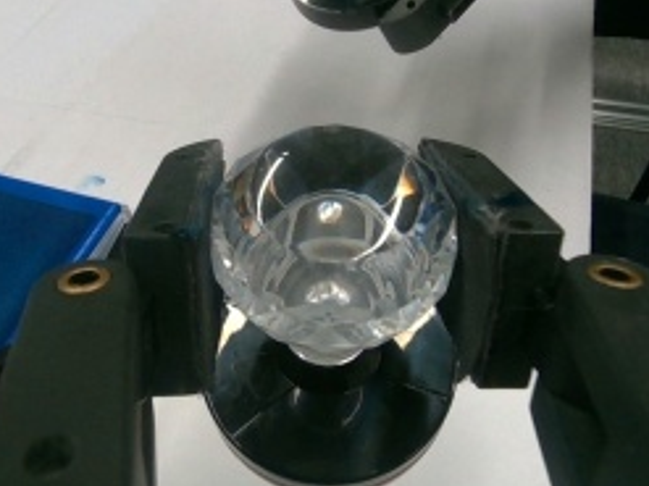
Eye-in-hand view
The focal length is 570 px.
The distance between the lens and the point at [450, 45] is 32.9 cm.
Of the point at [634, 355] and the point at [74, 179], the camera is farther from the point at [74, 179].
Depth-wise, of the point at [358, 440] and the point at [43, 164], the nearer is the point at [358, 440].
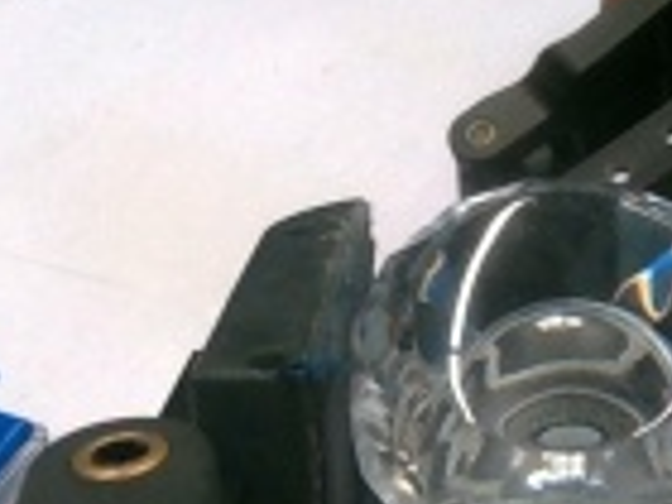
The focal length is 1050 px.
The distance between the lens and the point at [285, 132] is 39.0 cm.
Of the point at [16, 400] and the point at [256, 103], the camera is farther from the point at [256, 103].
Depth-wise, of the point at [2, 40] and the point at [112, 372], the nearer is the point at [112, 372].
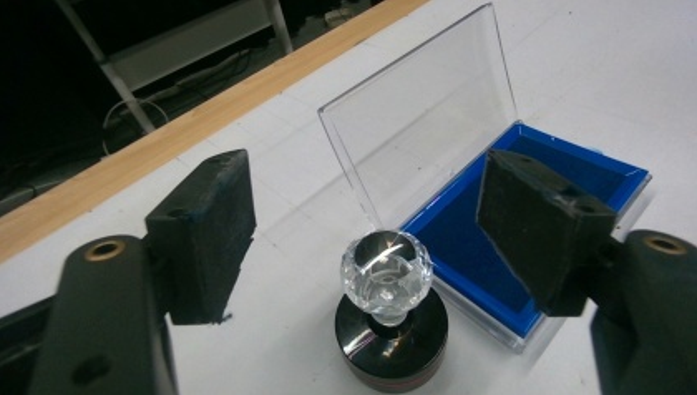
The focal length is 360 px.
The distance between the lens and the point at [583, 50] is 33.3 cm.
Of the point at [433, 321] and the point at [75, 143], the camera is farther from the point at [75, 143].
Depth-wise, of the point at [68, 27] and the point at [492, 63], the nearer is the point at [492, 63].
